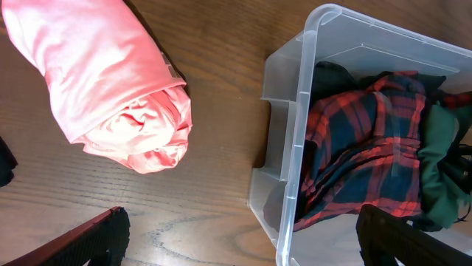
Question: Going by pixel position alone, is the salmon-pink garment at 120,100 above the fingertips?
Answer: yes

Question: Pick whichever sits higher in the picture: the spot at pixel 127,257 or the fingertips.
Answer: the fingertips

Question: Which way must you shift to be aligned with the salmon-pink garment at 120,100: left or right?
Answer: left

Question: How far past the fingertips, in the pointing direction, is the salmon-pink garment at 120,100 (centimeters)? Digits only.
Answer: 16.8

